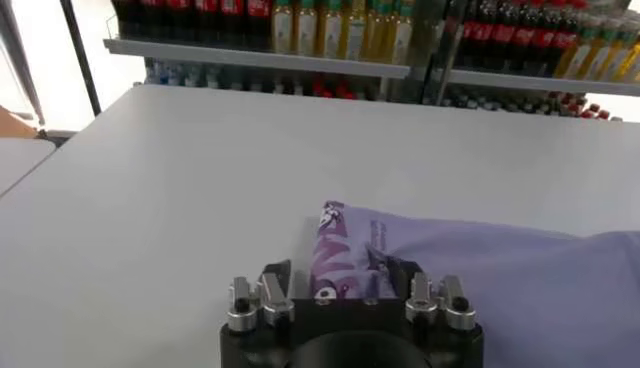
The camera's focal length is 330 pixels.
<question>Give the depth of the T-shirt near column 335, row 250 relative to the camera. [inches]</question>
<answer>Roughly 9.5 inches.</answer>
<question>Give the depth of pixel column 236, row 66 relative to the camera. [inches]</question>
<answer>Roughly 46.2 inches.</answer>
<question>Give the depth of pixel column 432, row 107 relative to the camera. [inches]</question>
<answer>Roughly 21.6 inches.</answer>
